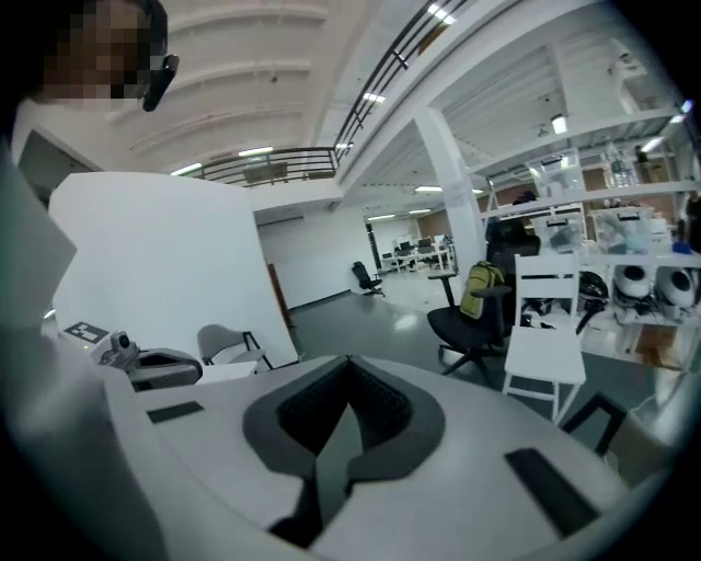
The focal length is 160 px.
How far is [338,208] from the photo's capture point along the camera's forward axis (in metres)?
4.472

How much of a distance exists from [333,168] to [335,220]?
1507 mm

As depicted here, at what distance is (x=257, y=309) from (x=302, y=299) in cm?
274.5

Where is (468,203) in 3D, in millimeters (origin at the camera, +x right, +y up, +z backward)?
(995, 638, -1157)

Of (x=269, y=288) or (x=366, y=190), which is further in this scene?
(x=366, y=190)

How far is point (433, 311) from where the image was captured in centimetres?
119.6

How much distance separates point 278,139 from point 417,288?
6064 mm

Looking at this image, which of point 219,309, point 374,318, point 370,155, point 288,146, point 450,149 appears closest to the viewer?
point 450,149

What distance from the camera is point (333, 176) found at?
3.378 metres

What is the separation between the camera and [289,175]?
3.427m

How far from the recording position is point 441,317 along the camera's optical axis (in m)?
1.074

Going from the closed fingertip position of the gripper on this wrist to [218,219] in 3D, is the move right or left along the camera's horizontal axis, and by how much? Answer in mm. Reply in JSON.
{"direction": "left", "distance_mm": 1334}

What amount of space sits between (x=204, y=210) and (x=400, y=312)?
285.4 cm

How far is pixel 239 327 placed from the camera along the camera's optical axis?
4.985 ft

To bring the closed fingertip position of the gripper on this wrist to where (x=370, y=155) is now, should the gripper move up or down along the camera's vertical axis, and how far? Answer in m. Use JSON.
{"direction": "up", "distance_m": 1.814}

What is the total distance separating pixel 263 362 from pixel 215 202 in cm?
183.2

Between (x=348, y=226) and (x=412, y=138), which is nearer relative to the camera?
(x=412, y=138)

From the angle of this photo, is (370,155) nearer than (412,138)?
No

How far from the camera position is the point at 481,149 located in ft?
6.322

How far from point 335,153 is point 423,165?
6.202 feet

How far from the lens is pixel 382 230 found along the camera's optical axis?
19.329ft

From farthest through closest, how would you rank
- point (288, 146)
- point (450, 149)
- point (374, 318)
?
point (288, 146) > point (374, 318) > point (450, 149)

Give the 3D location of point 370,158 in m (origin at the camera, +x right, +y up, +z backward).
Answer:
(0.280, 1.734, -2.065)

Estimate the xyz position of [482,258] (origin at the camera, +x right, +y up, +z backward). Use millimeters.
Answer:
(1154, 177, -1219)

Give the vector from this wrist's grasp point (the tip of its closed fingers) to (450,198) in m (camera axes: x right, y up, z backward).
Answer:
(0.918, 0.780, -1.183)

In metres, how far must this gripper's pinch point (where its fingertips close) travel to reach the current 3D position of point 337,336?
2.279

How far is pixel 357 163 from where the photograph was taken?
239.6 cm
